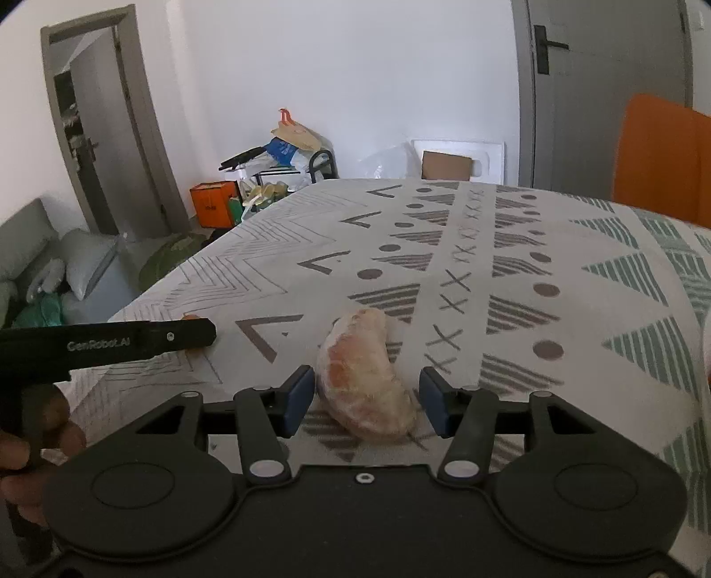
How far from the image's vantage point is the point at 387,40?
124.7 centimetres

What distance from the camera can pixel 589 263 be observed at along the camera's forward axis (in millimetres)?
223

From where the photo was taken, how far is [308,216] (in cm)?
36.7

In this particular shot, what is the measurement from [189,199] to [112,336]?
2.713 metres

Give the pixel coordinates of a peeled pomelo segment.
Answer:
[367,376]

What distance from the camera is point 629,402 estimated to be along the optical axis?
127mm

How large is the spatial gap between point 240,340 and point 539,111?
1.529 m

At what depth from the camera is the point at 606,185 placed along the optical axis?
1.178 m

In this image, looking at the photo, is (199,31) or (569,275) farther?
(199,31)

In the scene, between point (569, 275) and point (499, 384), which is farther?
point (569, 275)

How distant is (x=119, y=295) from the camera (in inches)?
47.25

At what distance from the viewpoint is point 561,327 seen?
0.587 ft

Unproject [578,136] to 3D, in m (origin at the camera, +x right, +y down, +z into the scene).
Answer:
(0.949, -0.701, 1.131)

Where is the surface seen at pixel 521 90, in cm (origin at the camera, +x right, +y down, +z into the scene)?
(68.3, -89.2, 114.4)

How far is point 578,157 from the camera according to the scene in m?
1.186

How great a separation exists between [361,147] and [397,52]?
0.567 metres

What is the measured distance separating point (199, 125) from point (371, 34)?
1.452 meters

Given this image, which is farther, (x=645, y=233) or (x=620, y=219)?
(x=620, y=219)
